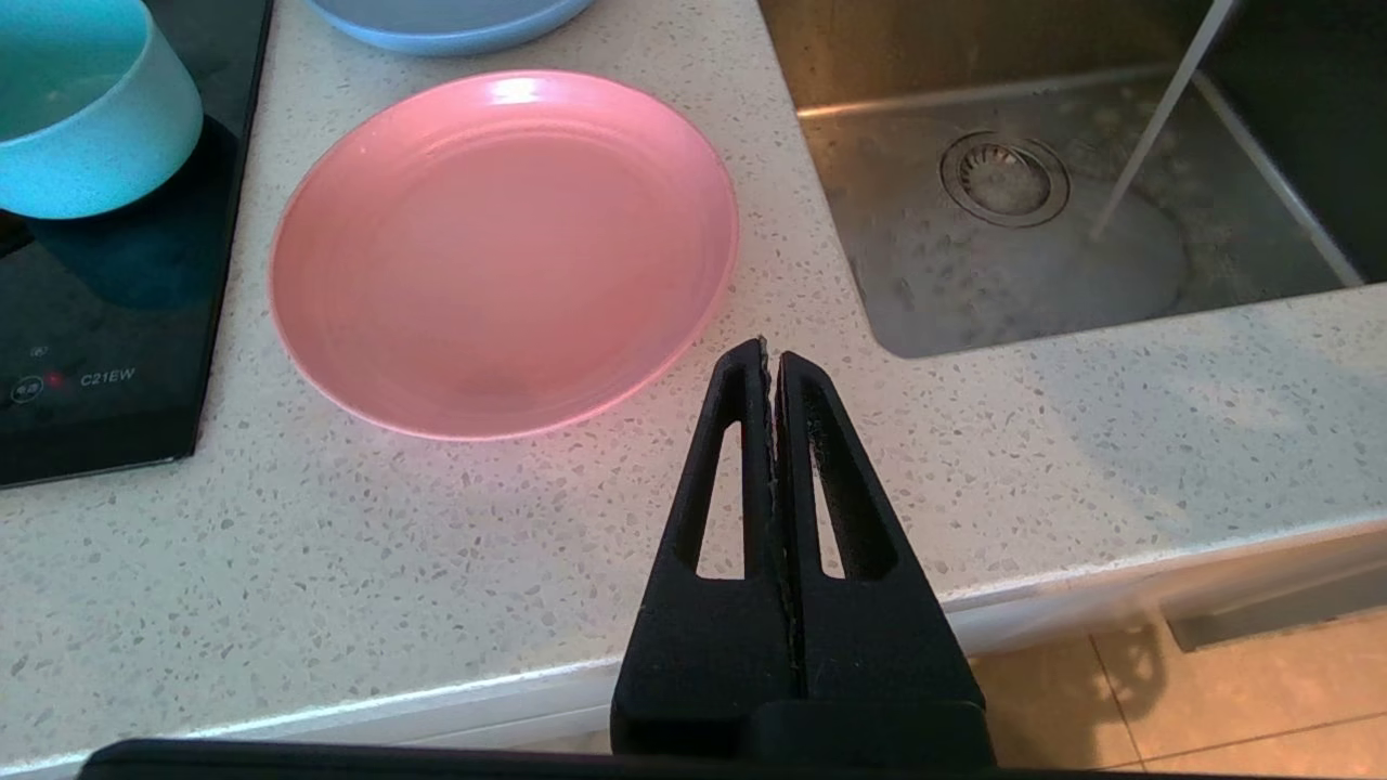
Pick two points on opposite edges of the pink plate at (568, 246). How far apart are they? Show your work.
True span ≈ 20.5 cm
Opposite edges: (268, 289), (738, 222)
Span in the image = √((738 − 268)² + (289 − 222)²) = 475 px
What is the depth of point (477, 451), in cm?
29.6
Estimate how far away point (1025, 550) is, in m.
0.271
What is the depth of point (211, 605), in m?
0.266
